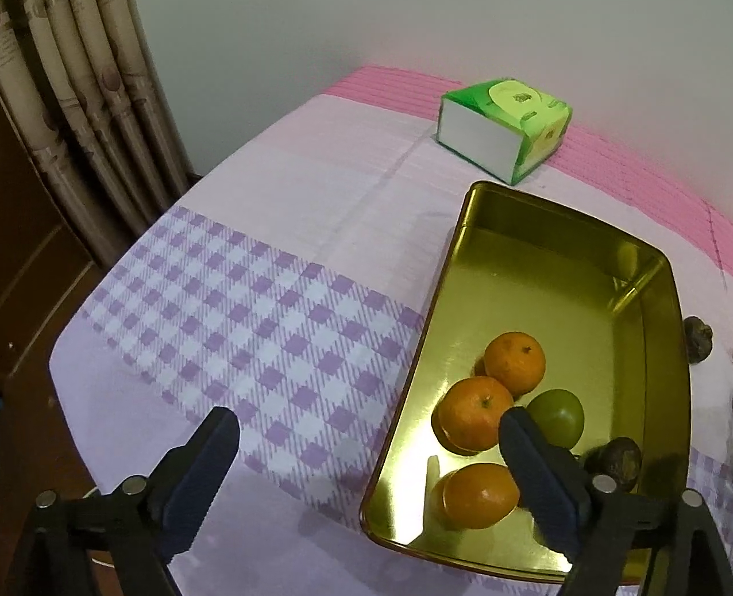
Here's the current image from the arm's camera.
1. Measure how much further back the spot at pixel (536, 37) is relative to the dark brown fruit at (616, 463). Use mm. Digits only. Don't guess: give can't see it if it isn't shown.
182
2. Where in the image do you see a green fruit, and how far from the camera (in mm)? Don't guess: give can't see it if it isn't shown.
(558, 417), 160 mm
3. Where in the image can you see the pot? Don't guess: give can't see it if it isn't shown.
can't see it
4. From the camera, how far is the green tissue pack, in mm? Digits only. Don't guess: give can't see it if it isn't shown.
277
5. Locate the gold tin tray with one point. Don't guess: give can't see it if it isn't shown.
(573, 279)
